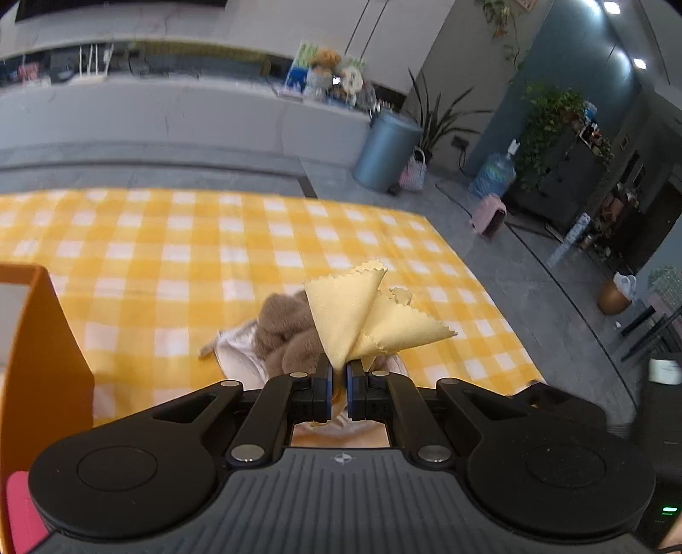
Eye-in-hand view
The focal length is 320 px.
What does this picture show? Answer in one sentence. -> My black gripper is holding a pale yellow cloth with zigzag edges above a table covered with a yellow and white checked tablecloth.
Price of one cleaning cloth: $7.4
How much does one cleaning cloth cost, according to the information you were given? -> One cleaning cloth costs $7.4.
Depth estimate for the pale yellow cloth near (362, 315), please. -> 0.4 feet
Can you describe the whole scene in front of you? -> I'm at a table with a checked cloth on it, where a fuzzy brown item lies behind the fabric in my gripper and an orange-sided box stands to the left. Beyond the table is a grey tiled floor with a blue-grey cylindrical bin, a large water bottle and some plants. A long pale counter with assorted items on it runs along the back.
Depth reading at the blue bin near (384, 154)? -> 4.7 feet
